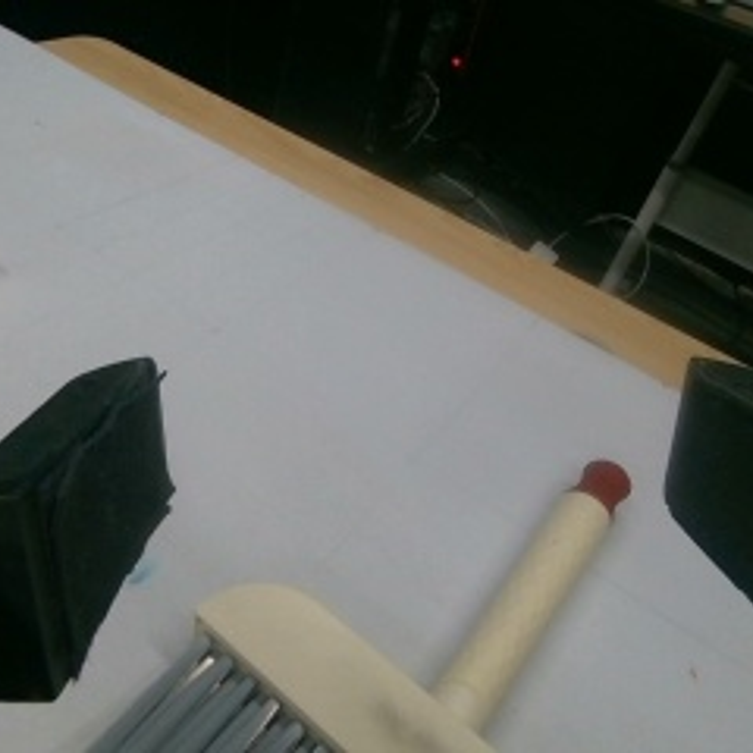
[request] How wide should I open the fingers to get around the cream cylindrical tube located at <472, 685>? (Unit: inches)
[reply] 0.7in
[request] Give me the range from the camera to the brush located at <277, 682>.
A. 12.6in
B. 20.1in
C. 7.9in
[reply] C.
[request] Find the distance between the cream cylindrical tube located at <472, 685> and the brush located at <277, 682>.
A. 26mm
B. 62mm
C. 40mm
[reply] B.
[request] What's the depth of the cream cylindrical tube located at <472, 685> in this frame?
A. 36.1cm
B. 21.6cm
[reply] B.
